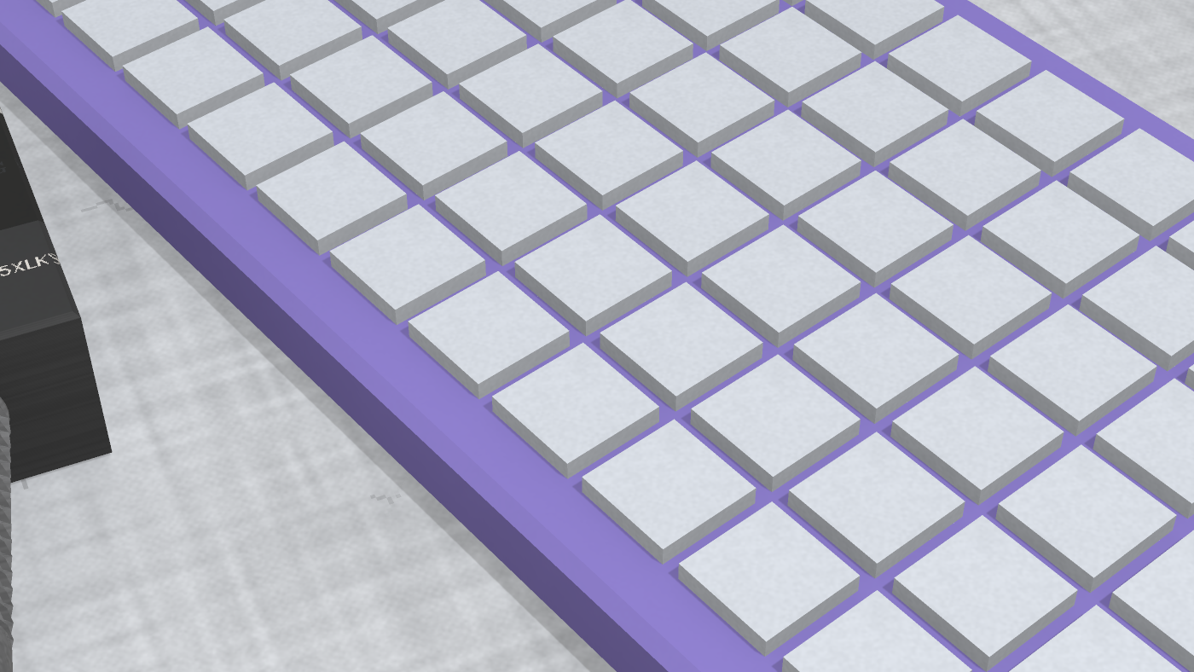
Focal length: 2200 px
what is distance of the surface at x=231, y=148 to the camera
A. 663 mm
B. 84 mm
C. 333 mm
D. 168 mm
C.
Distance of the surface at x=641, y=154 from the lens?
A. 467 mm
B. 332 mm
B.
Along the viewing direction, how far away is the surface at x=549, y=147?
A. 721 mm
B. 333 mm
B.
The surface at x=1040, y=356 further away than the surface at x=61, y=223?
A. Yes
B. No
B.
Report the depth value at the surface at x=789, y=344.
A. 694 mm
B. 462 mm
C. 307 mm
D. 1043 mm
C.
What's the distance to the surface at x=675, y=127 from the camera position?
A. 1020 mm
B. 337 mm
C. 1775 mm
D. 587 mm
B.
